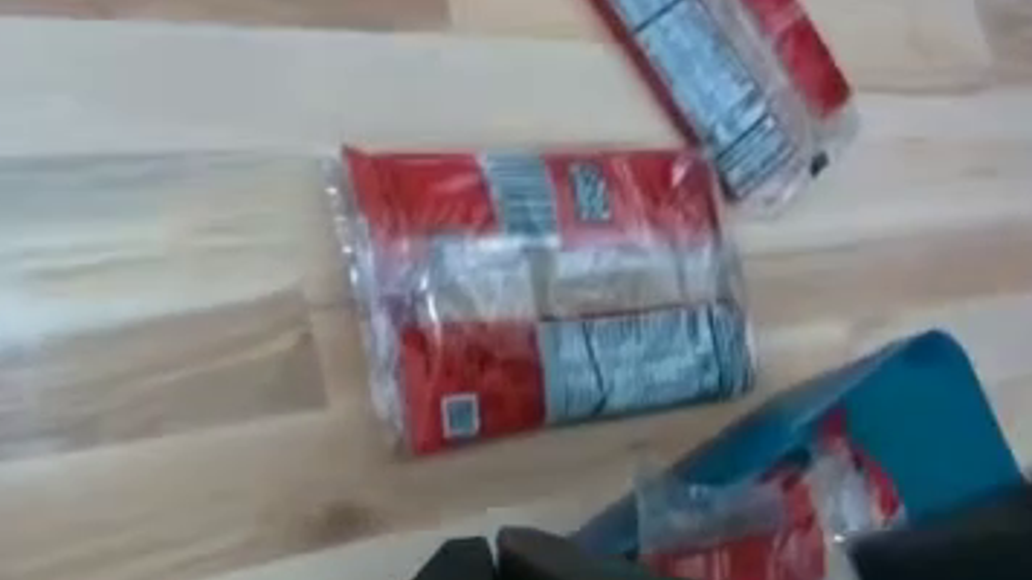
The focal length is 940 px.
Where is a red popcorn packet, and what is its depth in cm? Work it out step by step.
Position in the image: (546, 271)
Endpoints: (520, 154), (571, 422)
Size in the image = sqrt((571 - 520)**2 + (422 - 154)**2) = 273 px
True size ~ 9.4 cm
Depth = focal length * true size / size in the image = 940 * 9.4 / 273 = 32.4 cm
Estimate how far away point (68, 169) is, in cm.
25.1
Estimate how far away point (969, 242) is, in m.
0.482
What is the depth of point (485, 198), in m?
0.311
